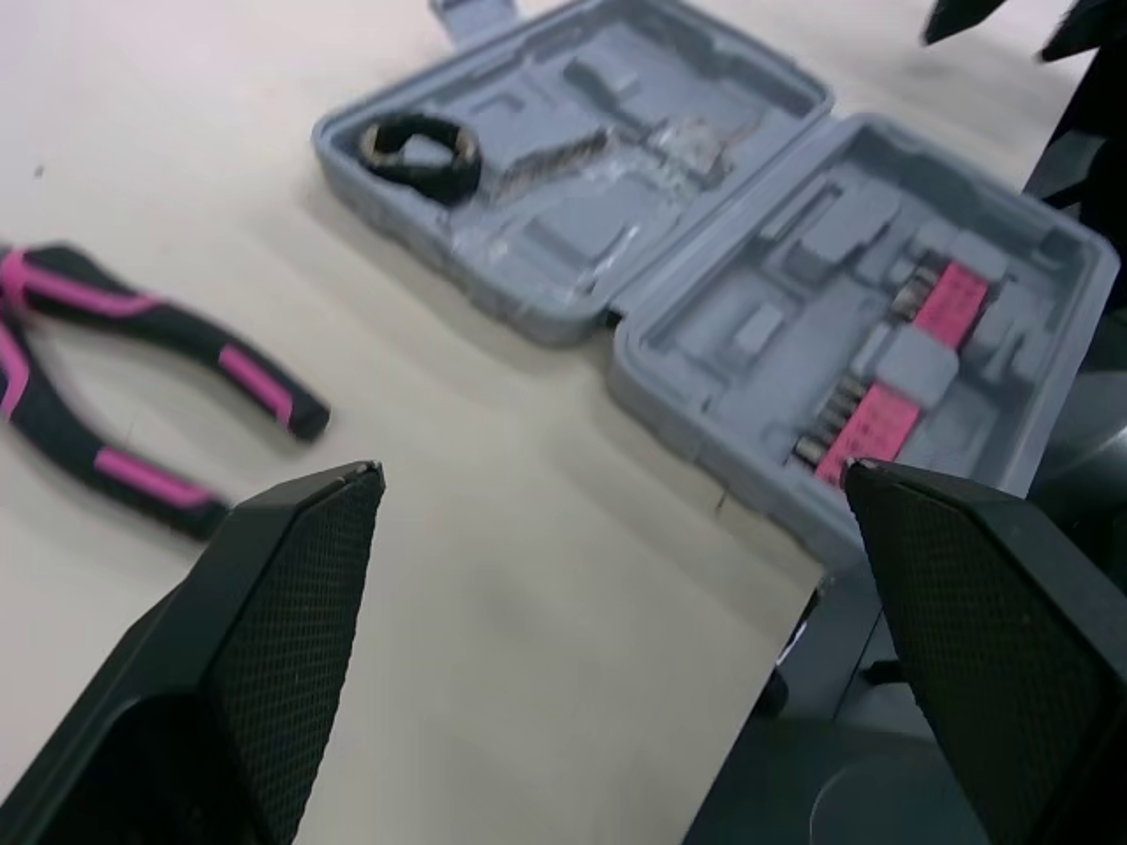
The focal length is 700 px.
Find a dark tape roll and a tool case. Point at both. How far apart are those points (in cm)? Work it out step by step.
Dark tape roll: at (448, 183), depth ≈ 23.3 cm
Tool case: at (823, 291), depth ≈ 24.6 cm
Offset in the image plane ≈ 13.6 cm
Depth offset = 24.6 - 23.3 = 1.3 cm
Distance = √(offset in the image plane² + depth offset²) = √(13.6² + 1.3²) = 13.7 cm
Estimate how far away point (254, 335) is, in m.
0.21
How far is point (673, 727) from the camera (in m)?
0.17
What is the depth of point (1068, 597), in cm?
6.2
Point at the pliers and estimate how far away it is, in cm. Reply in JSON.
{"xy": [53, 280], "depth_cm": 18.5}
